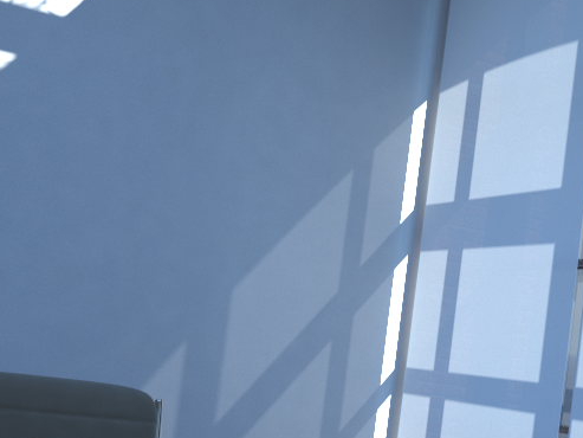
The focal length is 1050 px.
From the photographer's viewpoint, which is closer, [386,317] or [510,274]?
[510,274]

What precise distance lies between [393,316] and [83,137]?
1891 millimetres

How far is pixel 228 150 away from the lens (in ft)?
17.1

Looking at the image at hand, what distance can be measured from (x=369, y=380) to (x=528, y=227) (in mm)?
1256

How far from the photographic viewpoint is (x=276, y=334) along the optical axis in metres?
5.27

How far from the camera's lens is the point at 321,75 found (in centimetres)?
548

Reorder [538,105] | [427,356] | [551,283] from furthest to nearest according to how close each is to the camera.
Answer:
[427,356] > [538,105] > [551,283]

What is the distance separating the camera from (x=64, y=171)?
4834 millimetres

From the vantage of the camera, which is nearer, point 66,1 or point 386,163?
point 66,1

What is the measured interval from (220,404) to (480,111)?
77.0 inches

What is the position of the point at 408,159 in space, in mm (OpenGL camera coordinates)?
(632, 319, -5698)

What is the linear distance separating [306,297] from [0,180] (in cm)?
163

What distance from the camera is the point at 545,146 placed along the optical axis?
4828 mm

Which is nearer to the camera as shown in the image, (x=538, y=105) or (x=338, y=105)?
(x=538, y=105)

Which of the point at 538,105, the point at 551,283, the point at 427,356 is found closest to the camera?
the point at 551,283

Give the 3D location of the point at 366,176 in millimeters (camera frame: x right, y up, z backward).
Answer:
(394, 219, -5572)

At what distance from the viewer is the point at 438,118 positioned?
566 cm

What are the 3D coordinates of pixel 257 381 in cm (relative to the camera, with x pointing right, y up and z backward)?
(-17, -81, -521)

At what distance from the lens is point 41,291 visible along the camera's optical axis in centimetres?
475

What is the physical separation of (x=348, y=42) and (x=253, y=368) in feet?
5.82

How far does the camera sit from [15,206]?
4.72 metres

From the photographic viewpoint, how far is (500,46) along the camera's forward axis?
17.3 ft

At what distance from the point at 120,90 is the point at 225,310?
1.17 m
